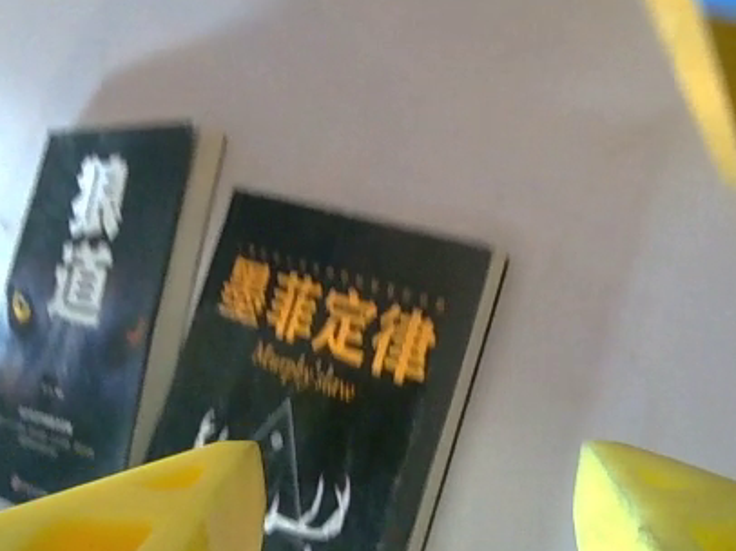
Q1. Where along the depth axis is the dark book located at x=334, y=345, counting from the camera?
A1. 29.7 cm

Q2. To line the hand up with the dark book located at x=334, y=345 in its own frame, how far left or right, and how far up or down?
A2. Left by 3.4 cm; down by 10.7 cm

